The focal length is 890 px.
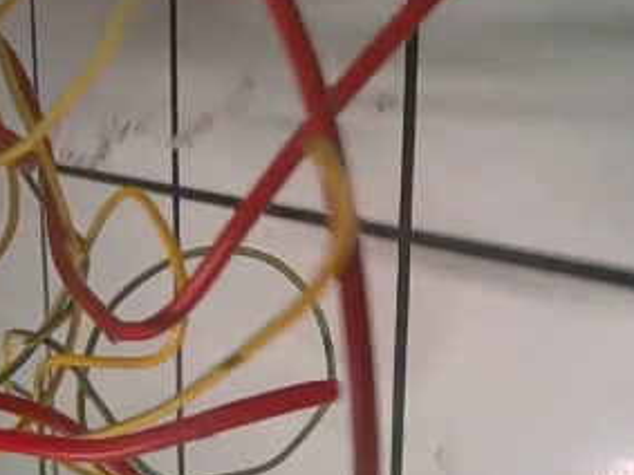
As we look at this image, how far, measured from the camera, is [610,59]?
0.16 meters

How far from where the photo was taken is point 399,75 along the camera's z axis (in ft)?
0.65

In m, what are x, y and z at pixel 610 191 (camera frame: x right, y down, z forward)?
(0.054, -0.009, 0.160)

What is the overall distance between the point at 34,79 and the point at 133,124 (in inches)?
3.01

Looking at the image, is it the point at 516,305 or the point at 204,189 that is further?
the point at 204,189

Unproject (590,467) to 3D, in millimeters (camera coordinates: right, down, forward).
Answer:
(54, 45, 168)

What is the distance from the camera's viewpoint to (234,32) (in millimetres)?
247

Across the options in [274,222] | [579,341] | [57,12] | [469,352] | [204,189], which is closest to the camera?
[579,341]

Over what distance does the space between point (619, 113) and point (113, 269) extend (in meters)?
0.20

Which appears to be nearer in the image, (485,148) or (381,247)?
(485,148)

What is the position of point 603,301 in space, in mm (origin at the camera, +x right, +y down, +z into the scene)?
(54, 12, 163)

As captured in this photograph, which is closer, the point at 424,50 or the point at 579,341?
the point at 579,341

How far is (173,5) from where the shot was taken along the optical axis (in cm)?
26.9

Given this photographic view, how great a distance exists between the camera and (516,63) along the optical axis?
174 millimetres

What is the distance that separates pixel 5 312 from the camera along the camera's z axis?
0.40 m

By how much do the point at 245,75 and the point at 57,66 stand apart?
0.382 feet

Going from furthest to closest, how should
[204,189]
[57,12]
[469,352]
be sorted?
[57,12] > [204,189] > [469,352]

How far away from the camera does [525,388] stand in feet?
0.59

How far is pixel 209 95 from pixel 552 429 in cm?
14.0

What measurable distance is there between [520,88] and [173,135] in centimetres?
13.3

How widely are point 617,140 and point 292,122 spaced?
9.6 centimetres

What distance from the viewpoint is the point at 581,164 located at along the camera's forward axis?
16.4 centimetres

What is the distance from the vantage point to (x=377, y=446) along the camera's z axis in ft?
0.69
